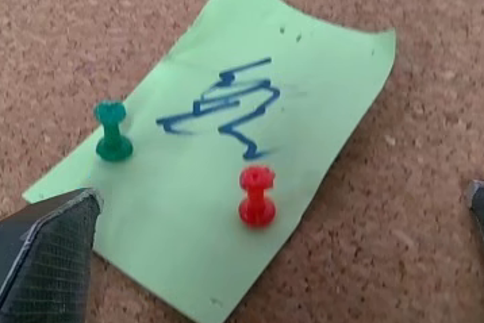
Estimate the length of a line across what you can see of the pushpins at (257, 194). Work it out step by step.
True span ≈ 1.3 cm
Edges: (257, 165), (257, 229)
Apparent span = 229 − 165 = 64 px
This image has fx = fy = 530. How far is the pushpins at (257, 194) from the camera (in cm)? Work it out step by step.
Distance from the camera = focal length × true span ÷ apparent span = 530 × 1.3 ÷ 64 = 10.8 cm
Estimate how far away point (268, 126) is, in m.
0.12
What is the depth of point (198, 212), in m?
0.11
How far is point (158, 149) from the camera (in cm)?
12.1
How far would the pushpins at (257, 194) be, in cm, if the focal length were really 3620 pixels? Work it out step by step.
Distance from the camera = focal length × true span ÷ apparent span = 3620 × 1.3 ÷ 64 = 73.5 cm
